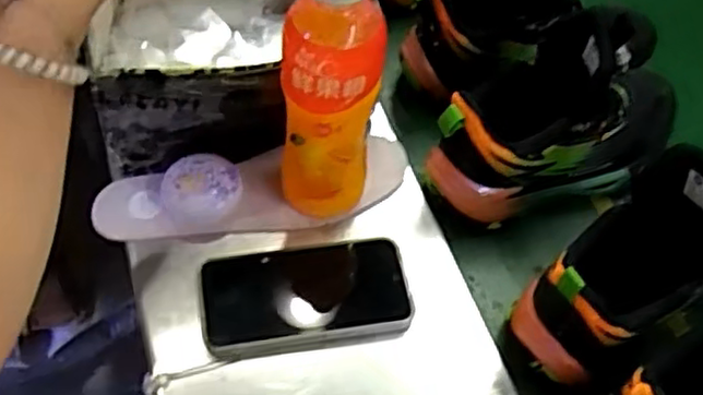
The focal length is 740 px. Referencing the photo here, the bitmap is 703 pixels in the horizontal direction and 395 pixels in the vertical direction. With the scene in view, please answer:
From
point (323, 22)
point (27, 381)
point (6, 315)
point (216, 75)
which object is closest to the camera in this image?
point (6, 315)

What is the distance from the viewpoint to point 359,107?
0.484m

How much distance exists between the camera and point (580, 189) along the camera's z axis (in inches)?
24.70

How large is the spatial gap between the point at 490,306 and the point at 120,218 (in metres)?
0.296

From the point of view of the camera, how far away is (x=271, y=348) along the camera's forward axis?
1.694 feet

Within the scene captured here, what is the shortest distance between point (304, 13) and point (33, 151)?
179mm

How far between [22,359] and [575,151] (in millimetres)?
722

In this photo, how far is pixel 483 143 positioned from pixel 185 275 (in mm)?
245

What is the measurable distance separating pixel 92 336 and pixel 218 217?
1.700 ft

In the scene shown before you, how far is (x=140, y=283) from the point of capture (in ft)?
1.782

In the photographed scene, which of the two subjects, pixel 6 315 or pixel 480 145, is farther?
pixel 480 145

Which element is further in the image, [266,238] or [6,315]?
[266,238]

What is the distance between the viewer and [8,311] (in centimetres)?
40.2

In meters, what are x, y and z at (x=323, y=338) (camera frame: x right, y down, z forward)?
(-0.020, 0.099, 0.519)

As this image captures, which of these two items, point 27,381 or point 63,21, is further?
point 27,381

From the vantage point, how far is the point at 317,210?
0.570 meters

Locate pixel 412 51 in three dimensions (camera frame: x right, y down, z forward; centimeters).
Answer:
(5.6, -13.5, 68.4)

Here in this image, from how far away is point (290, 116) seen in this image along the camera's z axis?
1.639 feet

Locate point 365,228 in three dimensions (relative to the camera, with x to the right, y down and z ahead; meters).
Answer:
(0.011, 0.025, 0.604)

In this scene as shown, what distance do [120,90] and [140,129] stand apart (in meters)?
0.044

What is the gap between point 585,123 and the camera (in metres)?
0.566

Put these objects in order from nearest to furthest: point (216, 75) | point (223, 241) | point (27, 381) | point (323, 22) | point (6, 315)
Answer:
point (6, 315) < point (323, 22) < point (216, 75) < point (223, 241) < point (27, 381)

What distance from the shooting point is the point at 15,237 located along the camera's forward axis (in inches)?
15.88
